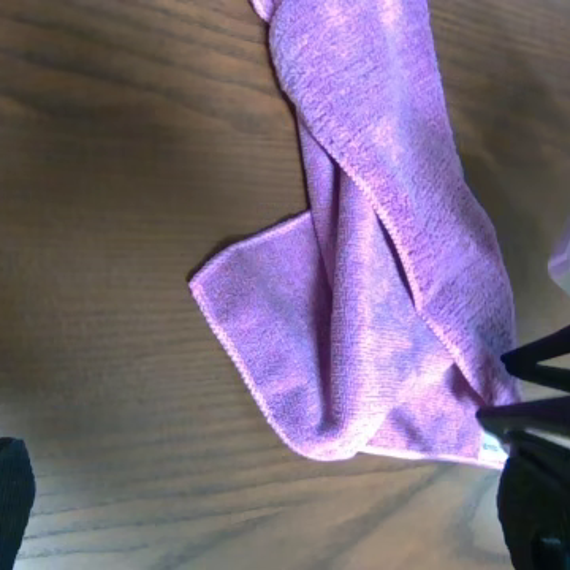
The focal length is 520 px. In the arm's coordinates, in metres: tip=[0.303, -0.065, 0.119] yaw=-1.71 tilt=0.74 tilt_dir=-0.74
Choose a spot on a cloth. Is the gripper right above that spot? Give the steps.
Cloth: pixel (357, 301)
Where the gripper would land: (111, 403)
Gap right in the picture ≈ 0.100 m
Gap up in the picture ≈ 0.044 m
Picture right, in the arm's axes = (cos(yaw), sin(yaw)) = (cos(-1.71), sin(-1.71)) = (-0.139, -0.990)
Picture up, in the arm's axes = (-sin(yaw), cos(yaw)) = (0.990, -0.139)
Move = gap right × picture right + gap up × picture up = 0.100 × (-0.139, -0.990) + 0.044 × (0.990, -0.139) = (0.030, -0.105) m
New position = tip + move = (0.303, -0.065) + (0.030, -0.105) = (0.333, -0.170) m
Distance to move = √(0.030² + (-0.105)²) = 0.109 m
Lined up (within 0.02 m)? 0.109 ≥ 0.02, so no
